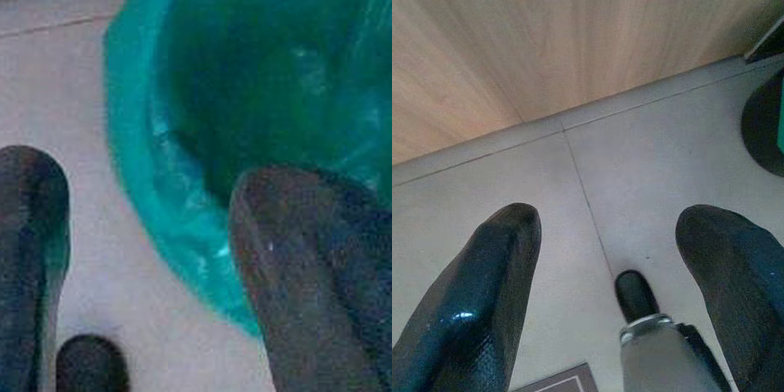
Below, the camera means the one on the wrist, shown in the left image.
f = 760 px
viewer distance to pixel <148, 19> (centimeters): 42
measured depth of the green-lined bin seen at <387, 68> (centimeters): 51
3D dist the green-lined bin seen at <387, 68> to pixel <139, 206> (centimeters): 19
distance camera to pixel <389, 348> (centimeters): 7
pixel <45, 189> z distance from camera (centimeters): 9
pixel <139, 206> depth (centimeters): 45
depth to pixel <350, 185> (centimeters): 9
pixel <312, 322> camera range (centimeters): 8
